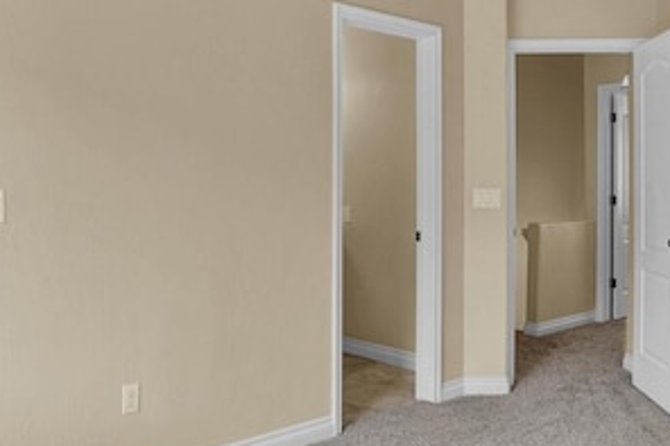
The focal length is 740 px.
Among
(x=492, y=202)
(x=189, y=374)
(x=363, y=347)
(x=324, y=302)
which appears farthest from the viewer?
(x=363, y=347)

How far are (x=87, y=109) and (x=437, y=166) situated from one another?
217 centimetres

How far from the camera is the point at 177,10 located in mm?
3035

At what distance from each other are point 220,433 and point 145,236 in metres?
0.96

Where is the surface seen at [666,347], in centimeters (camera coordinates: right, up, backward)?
(180, -67, -423)

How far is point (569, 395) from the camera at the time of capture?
452cm

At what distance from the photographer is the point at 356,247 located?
5.43m

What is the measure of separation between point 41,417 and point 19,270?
0.56 meters

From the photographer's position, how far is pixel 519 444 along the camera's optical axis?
366 centimetres

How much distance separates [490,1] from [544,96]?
2356 mm

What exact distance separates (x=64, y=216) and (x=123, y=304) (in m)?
0.44

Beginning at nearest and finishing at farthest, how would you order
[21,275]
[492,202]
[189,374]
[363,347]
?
[21,275]
[189,374]
[492,202]
[363,347]

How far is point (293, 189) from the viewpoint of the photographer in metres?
3.54

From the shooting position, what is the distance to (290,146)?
3.51m

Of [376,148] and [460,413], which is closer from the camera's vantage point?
[460,413]

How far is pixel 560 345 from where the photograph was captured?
5885mm

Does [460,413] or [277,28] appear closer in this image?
[277,28]

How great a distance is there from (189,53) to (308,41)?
71cm

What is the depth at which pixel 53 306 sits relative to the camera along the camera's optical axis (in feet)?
8.89

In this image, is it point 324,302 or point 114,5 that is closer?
point 114,5

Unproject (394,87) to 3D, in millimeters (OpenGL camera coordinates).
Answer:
(400, 935, -5100)

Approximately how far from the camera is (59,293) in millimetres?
2724

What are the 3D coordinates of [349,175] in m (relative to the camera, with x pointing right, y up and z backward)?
(0.10, 0.35, -5.45)
